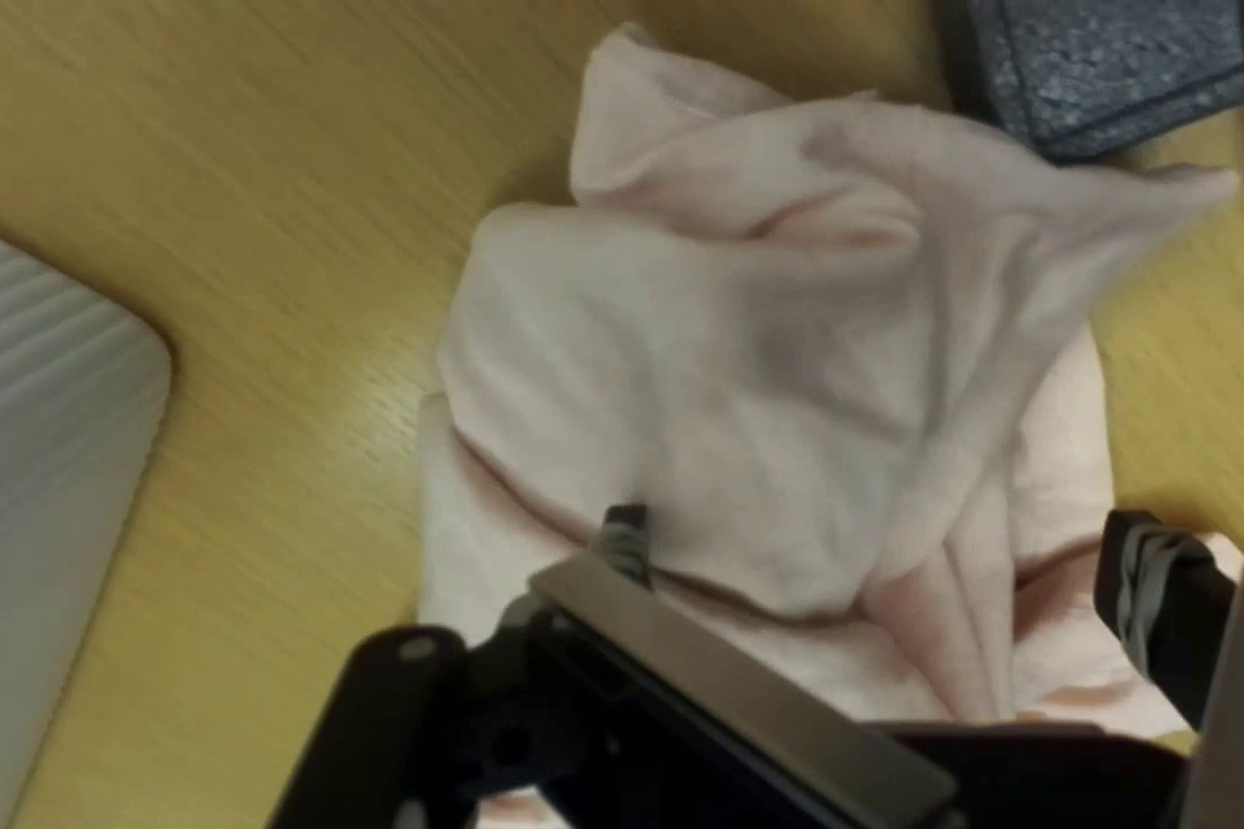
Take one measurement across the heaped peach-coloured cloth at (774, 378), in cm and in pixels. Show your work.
True span ≈ 15.6 cm
Opposite edges: (451, 314), (1106, 444)
Apparent span = √((1106 − 451)² + (444 − 314)²) = 668 px
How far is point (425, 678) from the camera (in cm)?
9.8
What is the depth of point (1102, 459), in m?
0.209
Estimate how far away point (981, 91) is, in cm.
15.4
